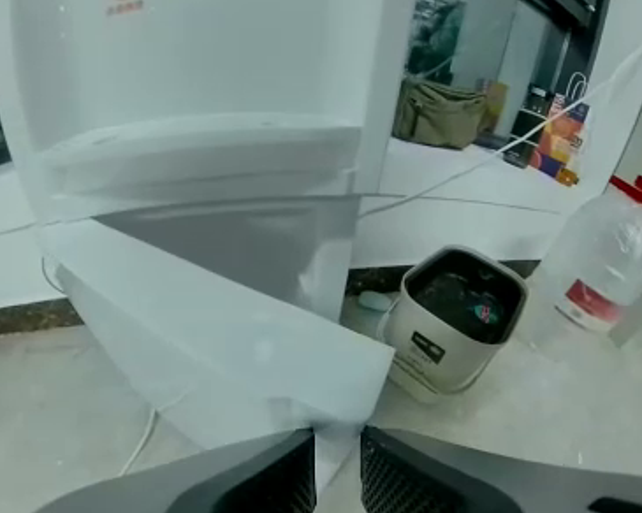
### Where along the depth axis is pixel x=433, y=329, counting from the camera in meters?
0.369

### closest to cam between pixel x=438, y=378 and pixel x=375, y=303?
pixel x=438, y=378

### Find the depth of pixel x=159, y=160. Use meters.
0.159

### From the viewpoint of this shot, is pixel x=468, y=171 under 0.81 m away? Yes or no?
yes

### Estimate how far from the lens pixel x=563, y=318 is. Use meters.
0.502

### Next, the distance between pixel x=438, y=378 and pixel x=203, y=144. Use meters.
0.459

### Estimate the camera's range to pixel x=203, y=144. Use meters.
0.161

